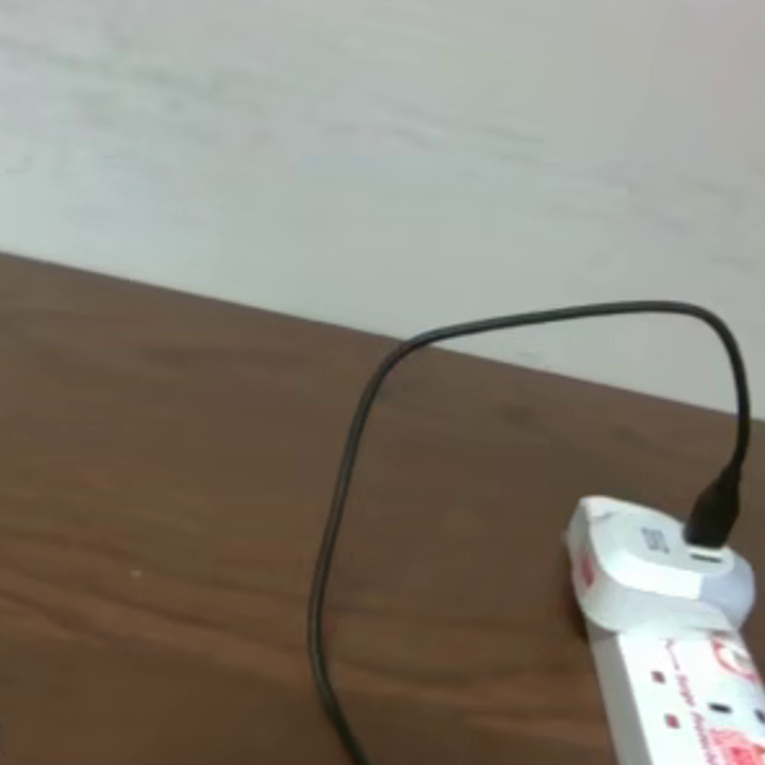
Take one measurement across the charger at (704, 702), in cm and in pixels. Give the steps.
Actual span ≈ 5.9 cm
Edges: (610, 726), (763, 688)
Span in the image = √((763 − 610)² + (726 − 688)²) = 158 px
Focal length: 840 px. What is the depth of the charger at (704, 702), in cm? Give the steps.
Depth = focal length × actual span ÷ span in the image = 840 × 5.9 ÷ 158 = 31.4 cm
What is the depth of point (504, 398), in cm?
55.5
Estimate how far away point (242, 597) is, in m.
0.347
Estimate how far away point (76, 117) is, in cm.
55.7
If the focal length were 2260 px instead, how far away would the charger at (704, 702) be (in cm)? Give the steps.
Depth = focal length × actual span ÷ span in the image = 2260 × 5.9 ÷ 158 = 84.4 cm
